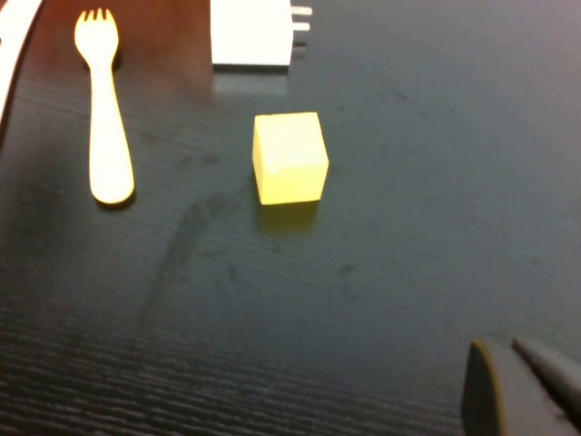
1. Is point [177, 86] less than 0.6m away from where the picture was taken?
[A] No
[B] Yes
[B] Yes
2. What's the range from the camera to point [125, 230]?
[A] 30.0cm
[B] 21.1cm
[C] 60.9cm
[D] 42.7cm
[A] 30.0cm
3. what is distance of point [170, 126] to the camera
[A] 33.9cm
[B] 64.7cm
[A] 33.9cm
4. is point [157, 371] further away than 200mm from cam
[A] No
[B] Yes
[B] Yes
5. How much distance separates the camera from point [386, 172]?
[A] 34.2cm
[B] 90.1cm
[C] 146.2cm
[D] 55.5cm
[A] 34.2cm
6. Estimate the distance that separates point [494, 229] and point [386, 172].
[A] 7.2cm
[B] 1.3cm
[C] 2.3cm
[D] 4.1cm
[A] 7.2cm
